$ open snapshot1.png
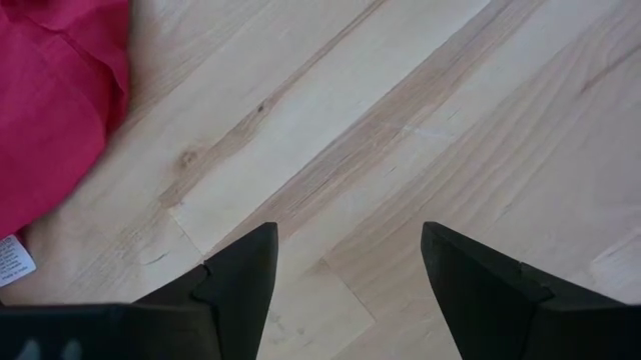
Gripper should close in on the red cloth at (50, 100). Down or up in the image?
up
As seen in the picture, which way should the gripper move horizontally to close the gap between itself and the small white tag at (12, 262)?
left
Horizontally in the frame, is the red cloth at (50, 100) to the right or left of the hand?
left
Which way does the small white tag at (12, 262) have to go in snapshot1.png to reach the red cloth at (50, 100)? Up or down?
up
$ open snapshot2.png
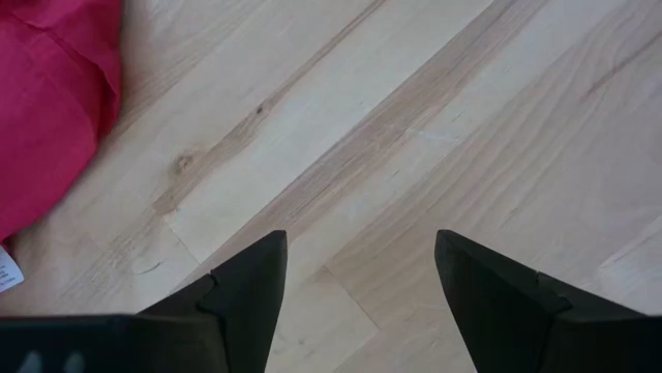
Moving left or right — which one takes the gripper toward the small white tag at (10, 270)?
left
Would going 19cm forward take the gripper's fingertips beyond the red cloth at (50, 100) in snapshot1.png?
yes
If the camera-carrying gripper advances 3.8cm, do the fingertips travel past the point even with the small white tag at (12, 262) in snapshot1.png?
no
